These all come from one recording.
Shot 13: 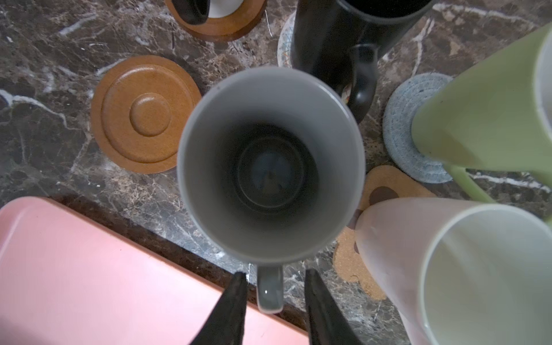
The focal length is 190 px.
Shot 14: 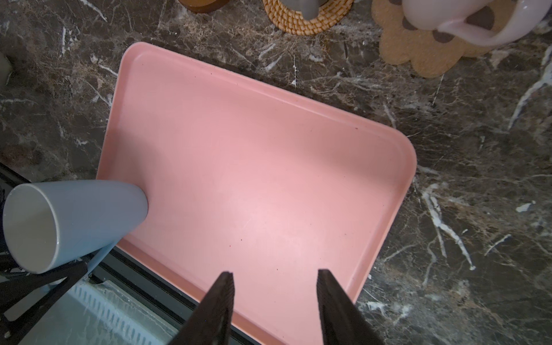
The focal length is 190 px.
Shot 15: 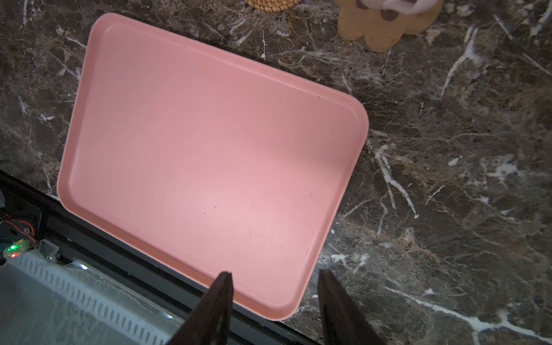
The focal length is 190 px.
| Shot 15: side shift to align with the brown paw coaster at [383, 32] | right: 118 millimetres |
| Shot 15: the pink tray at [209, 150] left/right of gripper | left |
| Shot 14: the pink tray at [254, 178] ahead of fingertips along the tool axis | 145 millimetres |
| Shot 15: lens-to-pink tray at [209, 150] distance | 253 millimetres |
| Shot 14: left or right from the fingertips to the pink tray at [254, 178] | left |
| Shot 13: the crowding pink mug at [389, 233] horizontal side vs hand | right |
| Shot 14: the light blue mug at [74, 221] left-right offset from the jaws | left: 196 millimetres |
